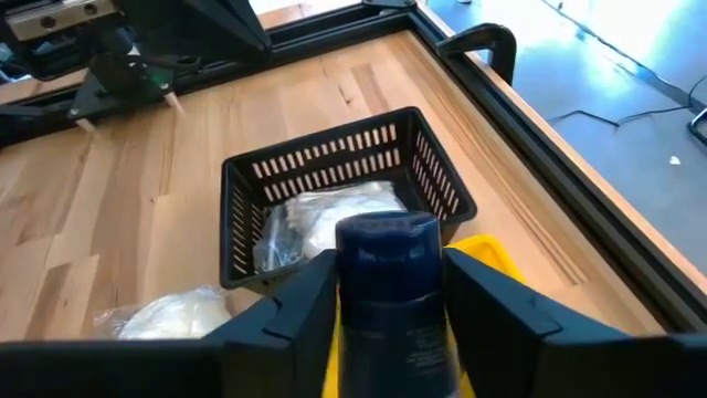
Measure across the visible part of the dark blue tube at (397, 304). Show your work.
Physical size ≈ 2.6 cm
Edges: (340, 306), (443, 303)
Size in the image = √((443 − 340)² + (306 − 303)²) = 103 px
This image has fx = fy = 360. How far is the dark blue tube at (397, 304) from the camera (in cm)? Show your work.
Distance from the camera = focal length × physical size ÷ size in the image = 360 × 2.6 ÷ 103 = 9.1 cm
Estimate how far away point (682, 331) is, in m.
0.193
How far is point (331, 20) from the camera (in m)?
0.488
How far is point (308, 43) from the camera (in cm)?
45.1
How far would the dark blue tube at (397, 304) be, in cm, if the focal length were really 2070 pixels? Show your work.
Distance from the camera = focal length × physical size ÷ size in the image = 2070 × 2.6 ÷ 103 = 52.3 cm
